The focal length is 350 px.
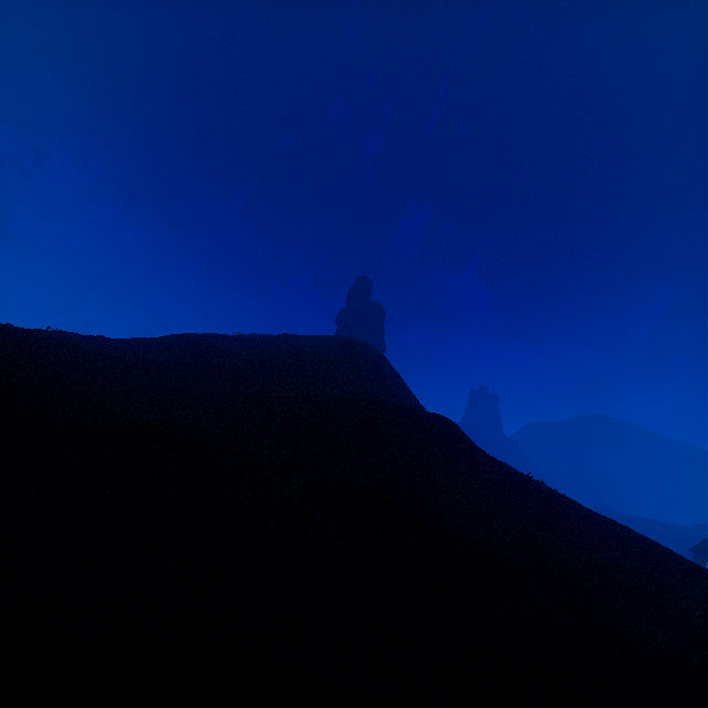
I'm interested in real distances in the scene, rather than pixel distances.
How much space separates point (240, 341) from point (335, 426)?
25.2 meters

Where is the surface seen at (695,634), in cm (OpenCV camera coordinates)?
(1516, 1246, 1573)

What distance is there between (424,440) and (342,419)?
6609 mm

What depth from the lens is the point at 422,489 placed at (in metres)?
20.8

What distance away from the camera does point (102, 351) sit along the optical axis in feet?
90.5

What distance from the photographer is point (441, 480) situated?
24172 mm

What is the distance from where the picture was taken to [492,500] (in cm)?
2439

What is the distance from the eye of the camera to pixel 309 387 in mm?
30609

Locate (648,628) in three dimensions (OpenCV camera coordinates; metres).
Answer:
(12.65, 11.79, 15.19)

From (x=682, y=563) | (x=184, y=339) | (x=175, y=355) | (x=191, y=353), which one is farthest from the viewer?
(x=184, y=339)

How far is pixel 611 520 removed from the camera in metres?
27.5

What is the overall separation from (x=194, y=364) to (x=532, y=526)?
92.4 ft

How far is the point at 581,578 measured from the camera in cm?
1717

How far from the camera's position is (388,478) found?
19.8 meters

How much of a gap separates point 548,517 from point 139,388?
29110mm

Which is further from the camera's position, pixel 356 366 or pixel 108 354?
pixel 356 366

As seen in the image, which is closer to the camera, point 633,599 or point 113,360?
point 633,599

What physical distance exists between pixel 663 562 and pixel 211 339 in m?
43.6

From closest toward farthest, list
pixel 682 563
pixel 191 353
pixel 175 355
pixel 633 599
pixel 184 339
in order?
pixel 633 599 → pixel 682 563 → pixel 175 355 → pixel 191 353 → pixel 184 339

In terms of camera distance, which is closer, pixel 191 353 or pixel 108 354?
pixel 108 354

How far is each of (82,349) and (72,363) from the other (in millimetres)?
3619

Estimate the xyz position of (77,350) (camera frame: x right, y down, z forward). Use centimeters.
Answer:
(-1958, -27, 2511)

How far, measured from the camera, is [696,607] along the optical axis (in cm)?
1839
